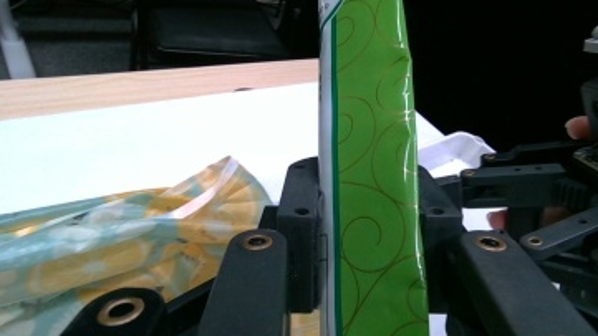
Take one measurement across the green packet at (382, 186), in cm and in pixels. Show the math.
True span ≈ 2.1 cm
Edges: (324, 190), (416, 185)
Apparent span = √((416 - 324)² + (190 - 185)²) = 92 px
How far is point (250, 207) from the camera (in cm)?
24.2
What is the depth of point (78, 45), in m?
1.442
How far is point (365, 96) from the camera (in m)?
0.084
